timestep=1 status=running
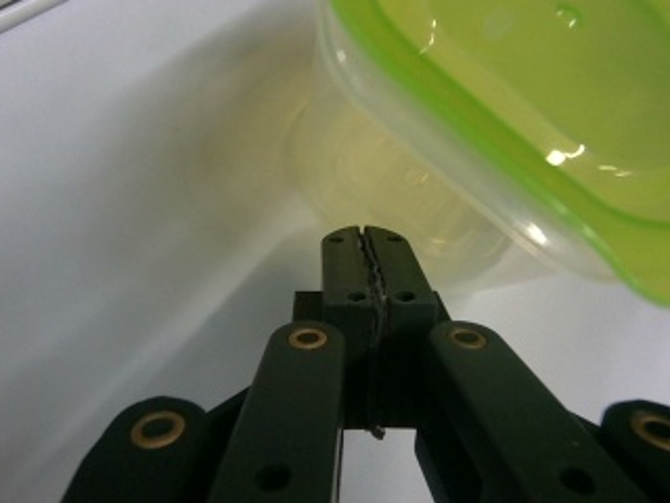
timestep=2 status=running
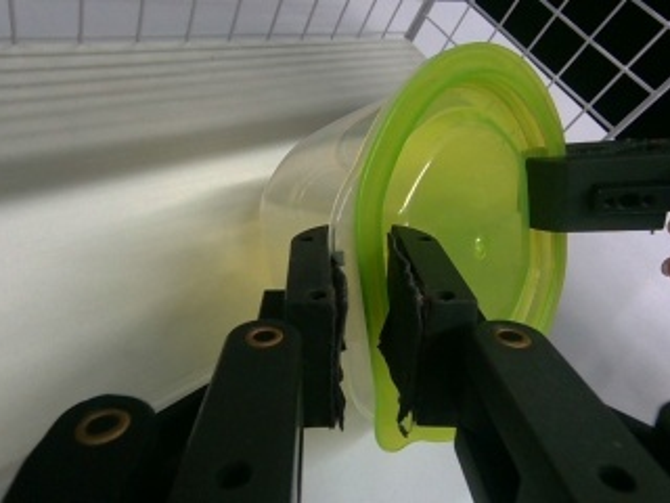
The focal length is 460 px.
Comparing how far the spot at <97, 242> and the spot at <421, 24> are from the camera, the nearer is the spot at <97, 242>.
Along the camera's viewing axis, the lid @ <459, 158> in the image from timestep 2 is 0.137m out.
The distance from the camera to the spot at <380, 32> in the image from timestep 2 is 0.328m.
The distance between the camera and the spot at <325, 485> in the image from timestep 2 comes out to 0.148m.
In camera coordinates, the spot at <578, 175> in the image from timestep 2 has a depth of 0.133m.
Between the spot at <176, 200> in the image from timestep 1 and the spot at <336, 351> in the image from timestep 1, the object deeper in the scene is the spot at <176, 200> in the image from timestep 1.
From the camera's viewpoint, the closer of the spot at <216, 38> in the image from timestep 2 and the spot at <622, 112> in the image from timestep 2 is the spot at <216, 38> in the image from timestep 2.
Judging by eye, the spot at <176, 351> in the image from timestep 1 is 0.100m from the camera.
